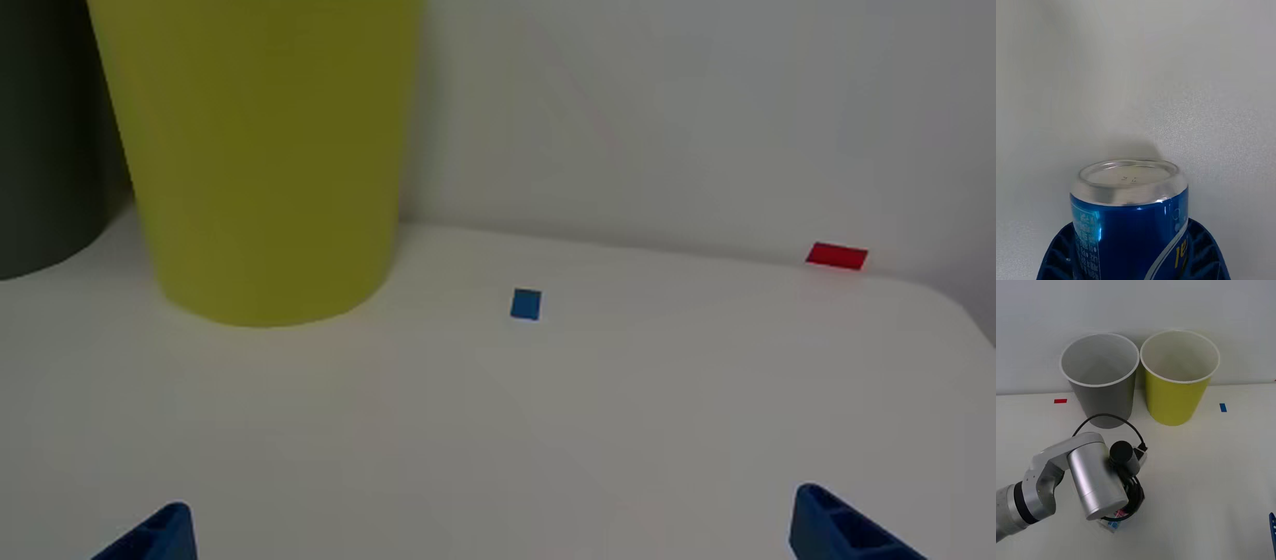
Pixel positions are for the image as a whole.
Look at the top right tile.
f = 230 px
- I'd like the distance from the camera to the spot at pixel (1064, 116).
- 12.9 cm
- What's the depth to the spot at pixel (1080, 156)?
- 13.1 cm
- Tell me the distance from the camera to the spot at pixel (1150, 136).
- 13.0 cm
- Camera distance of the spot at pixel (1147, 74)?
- 12.9 cm
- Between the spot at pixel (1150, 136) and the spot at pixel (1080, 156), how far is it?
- 4.2 cm
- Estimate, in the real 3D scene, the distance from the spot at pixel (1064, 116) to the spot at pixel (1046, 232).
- 6.9 cm
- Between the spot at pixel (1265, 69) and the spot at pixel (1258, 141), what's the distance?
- 4.0 cm
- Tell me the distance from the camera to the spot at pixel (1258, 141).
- 12.7 cm
